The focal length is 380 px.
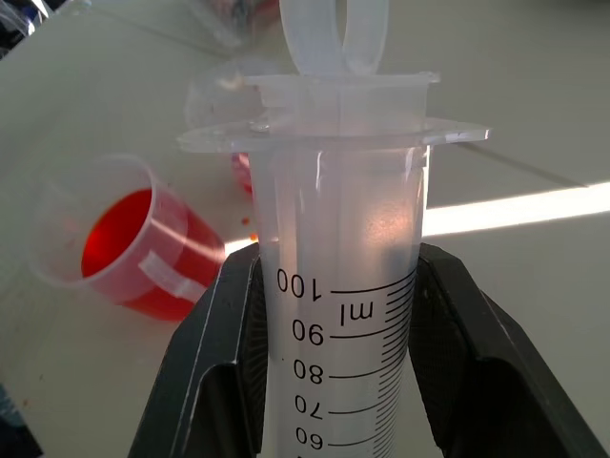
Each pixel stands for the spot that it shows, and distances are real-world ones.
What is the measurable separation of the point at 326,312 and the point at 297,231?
17mm

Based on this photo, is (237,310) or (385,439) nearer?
(237,310)

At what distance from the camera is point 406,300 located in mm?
77

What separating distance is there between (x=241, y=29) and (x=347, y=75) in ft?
1.372

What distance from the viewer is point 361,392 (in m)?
0.079

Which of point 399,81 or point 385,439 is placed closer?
point 399,81

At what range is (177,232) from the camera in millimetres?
244

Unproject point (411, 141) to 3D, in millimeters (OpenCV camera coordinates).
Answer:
(20, -16, 68)

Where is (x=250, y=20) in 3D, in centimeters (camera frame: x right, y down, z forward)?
(-5.7, -23.0, 41.3)

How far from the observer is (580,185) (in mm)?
288

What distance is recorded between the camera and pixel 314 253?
0.231 ft

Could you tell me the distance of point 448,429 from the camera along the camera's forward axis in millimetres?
67

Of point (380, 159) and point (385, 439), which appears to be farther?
point (385, 439)

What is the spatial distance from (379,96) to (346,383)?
0.057 meters

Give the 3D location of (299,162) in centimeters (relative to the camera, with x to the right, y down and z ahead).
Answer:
(0.0, -1.2, 6.9)

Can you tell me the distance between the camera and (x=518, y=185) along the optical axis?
0.300m

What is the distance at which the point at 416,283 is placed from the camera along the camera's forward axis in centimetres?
8.0

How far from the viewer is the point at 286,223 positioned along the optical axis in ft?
0.236

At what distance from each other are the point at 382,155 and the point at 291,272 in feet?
0.091

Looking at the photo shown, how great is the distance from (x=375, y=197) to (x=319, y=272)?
0.056 ft
